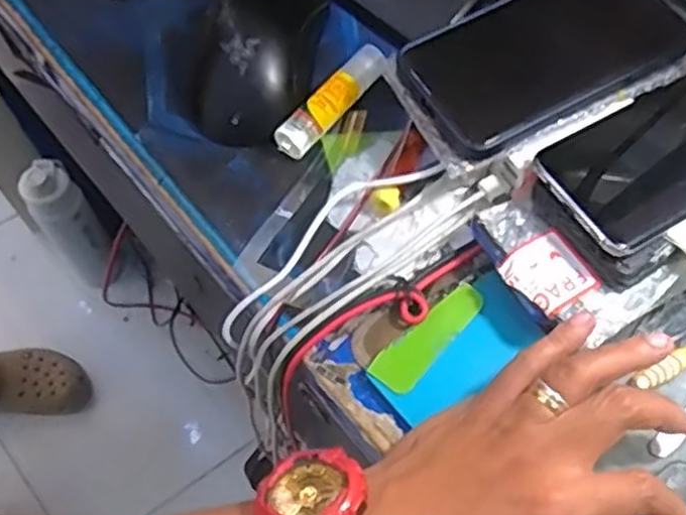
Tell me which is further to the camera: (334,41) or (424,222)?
(334,41)

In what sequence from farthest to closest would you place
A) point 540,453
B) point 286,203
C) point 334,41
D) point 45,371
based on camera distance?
point 45,371, point 334,41, point 286,203, point 540,453

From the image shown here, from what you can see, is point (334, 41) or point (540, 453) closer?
point (540, 453)

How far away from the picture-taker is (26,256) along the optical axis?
137.3 cm

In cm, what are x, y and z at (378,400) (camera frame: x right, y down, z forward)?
(2.0, 7.6, 37.8)

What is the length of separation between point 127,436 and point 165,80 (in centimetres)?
93.9

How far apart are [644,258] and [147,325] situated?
105.4 cm

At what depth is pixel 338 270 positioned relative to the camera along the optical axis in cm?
40.9

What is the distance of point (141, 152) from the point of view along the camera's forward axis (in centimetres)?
46.0

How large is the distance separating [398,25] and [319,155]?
109 mm

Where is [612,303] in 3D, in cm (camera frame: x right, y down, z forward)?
(13.5, 2.3, 35.1)

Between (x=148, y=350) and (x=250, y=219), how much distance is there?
905mm

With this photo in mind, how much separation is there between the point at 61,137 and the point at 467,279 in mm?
825

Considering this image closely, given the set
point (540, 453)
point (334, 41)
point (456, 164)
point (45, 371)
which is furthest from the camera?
point (45, 371)

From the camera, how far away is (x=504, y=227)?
378 mm

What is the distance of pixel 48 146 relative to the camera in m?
1.14

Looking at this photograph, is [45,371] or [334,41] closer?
[334,41]

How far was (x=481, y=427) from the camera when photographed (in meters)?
0.32

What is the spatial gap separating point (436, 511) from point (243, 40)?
291 millimetres

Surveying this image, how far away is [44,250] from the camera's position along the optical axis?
4.505ft

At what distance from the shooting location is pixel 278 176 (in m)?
0.45

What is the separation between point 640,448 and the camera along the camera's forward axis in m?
0.34

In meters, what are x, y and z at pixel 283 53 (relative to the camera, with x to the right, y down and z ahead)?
(-0.033, -0.120, 0.466)
